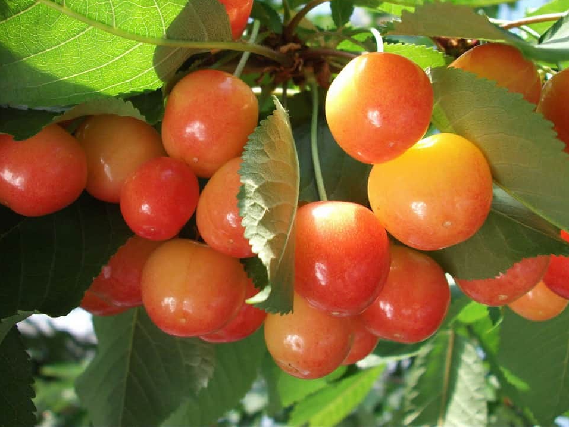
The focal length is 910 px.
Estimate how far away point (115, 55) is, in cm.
18.1
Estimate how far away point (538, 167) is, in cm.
16.6
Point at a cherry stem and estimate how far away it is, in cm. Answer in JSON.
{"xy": [315, 140], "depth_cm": 20.1}
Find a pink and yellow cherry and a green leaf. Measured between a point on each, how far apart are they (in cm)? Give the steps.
Pink and yellow cherry: pixel (432, 192), depth: about 16.8 cm
Green leaf: pixel (271, 205), depth: about 16.5 cm
Difference in the image plane: about 3.0 cm
Depth difference = 16.8 - 16.5 = 0.3 cm
Total distance = sqrt(difference in the image plane^2 + depth difference^2) = sqrt(3.0^2 + 0.3^2) = 3.0 cm
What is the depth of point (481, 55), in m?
0.18
